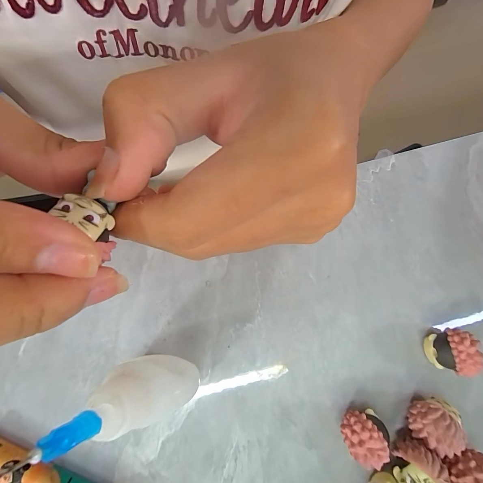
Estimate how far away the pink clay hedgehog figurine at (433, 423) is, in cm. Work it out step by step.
Opposite edges: (409, 404), (466, 447)
True size ≈ 3.1 cm
Size in the image = √((466 − 409)² + (447 − 404)²) = 71 px
Focal length ≈ 270 px
Distance = focal length × true size / size in the image = 270 × 3.1 / 71 = 11.8 cm
